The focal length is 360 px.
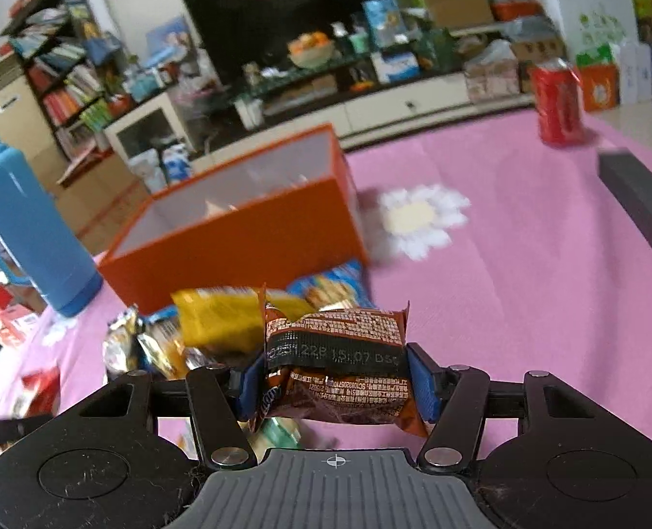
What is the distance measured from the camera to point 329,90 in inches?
60.62

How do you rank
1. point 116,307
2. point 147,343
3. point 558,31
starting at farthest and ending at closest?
point 558,31 > point 116,307 > point 147,343

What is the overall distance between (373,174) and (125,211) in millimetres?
1495

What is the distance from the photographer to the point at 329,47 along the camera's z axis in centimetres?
142.8

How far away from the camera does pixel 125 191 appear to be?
1578 millimetres

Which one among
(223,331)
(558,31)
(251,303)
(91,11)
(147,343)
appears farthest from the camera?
(91,11)

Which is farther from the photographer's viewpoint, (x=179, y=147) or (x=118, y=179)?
(x=179, y=147)

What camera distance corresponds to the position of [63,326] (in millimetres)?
520

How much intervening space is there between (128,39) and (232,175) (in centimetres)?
224.9

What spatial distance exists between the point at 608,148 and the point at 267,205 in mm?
441

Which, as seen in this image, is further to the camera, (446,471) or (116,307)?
(116,307)

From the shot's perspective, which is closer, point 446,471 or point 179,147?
point 446,471

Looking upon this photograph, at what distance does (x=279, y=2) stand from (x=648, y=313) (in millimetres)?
1878

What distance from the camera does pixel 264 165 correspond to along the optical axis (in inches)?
17.83

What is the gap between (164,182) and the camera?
71.23 inches

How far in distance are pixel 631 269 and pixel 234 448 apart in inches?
12.46

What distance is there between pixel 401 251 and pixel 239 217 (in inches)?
6.18

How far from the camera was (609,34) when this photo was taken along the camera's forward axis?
1.08 meters

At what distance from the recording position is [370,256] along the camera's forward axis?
0.36m

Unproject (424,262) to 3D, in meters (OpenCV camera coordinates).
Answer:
(0.090, -0.002, 0.326)

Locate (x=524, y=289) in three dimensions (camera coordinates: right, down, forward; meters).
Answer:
(0.157, 0.019, 0.257)

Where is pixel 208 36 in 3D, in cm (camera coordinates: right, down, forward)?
(-63.3, -119.9, 156.7)

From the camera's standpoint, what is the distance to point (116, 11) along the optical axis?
1.67 meters
